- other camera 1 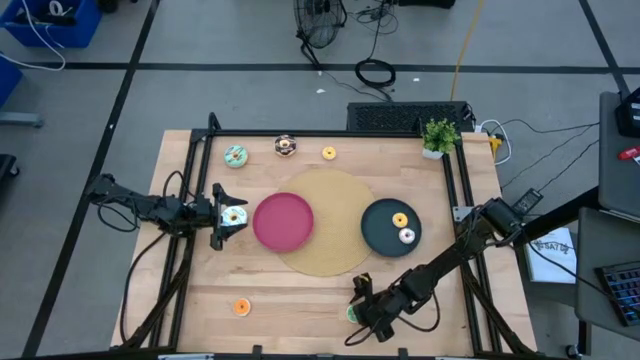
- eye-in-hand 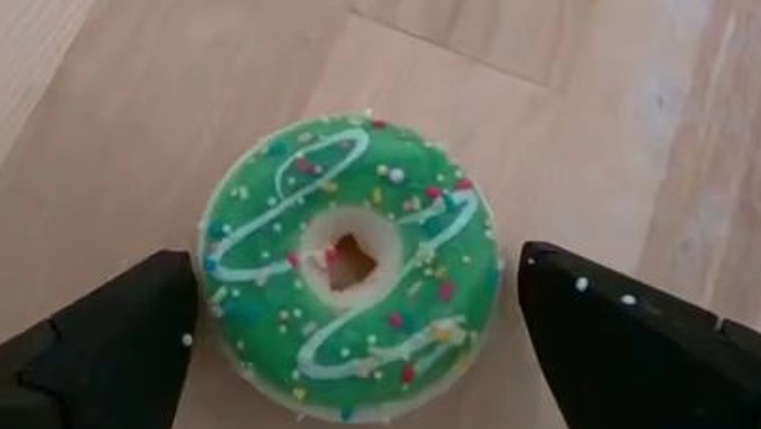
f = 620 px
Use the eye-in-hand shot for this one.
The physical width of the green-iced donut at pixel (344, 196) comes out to 1.7 inches.
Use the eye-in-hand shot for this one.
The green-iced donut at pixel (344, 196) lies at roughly 3.6 inches from the camera.
